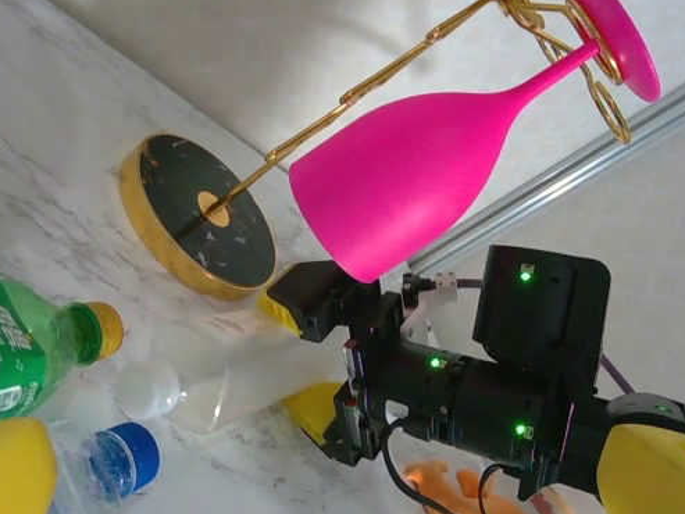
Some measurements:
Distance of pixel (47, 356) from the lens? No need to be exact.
Approx. 22 cm.
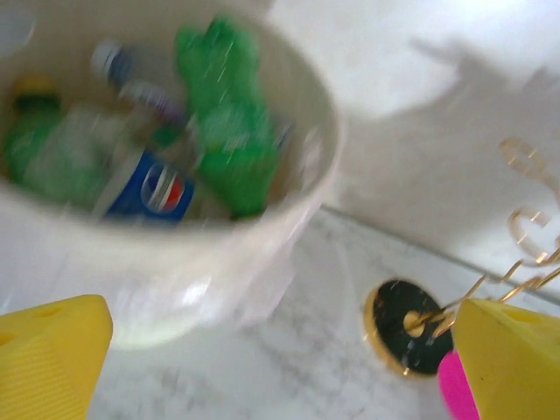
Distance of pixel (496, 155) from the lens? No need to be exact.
Approx. 48 cm.
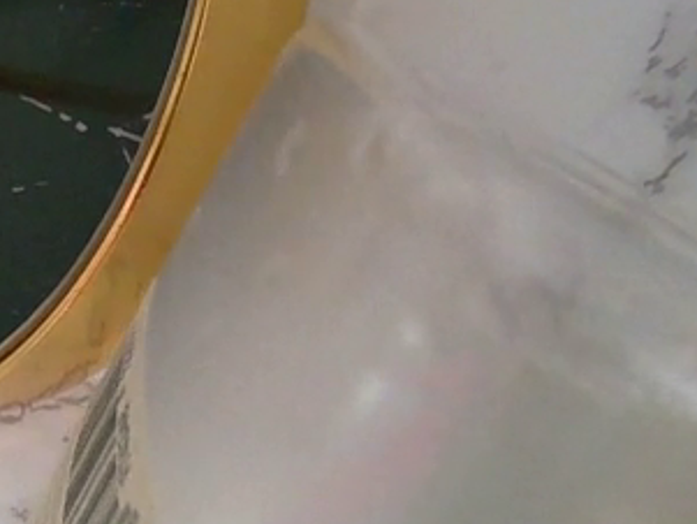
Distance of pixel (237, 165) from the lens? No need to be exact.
Approx. 12 cm.
